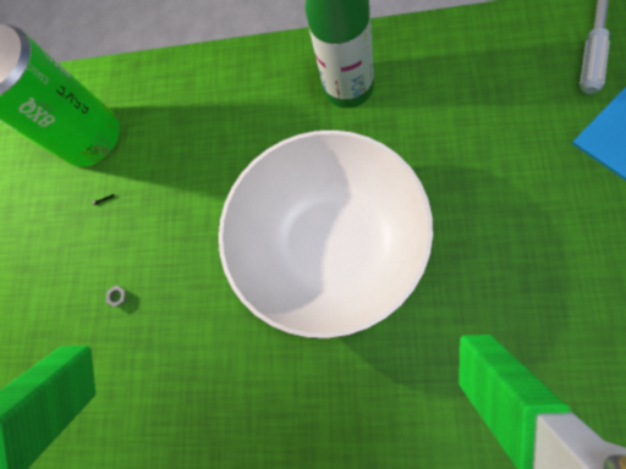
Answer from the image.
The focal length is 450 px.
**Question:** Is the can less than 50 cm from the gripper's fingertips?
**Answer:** yes

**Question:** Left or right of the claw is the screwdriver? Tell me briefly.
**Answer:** From what I can see, right.

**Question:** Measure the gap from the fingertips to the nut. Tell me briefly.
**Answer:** 30.8 cm in a straight line.

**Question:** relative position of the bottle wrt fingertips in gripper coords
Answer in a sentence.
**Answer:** The move is 3.4 cm right, 13.9 cm up and 22.5 cm forward.

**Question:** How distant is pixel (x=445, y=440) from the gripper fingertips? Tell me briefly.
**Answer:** 24.6 cm from the fingertips.

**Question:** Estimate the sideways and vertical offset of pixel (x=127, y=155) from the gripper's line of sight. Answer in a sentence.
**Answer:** Move 16.4 cm left and 6.5 cm up to align with pixel (x=127, y=155).

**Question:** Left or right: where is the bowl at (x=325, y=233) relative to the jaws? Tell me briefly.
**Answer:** Hmm, right.

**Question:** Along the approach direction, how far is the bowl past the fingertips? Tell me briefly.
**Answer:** Something like 24.8 cm.

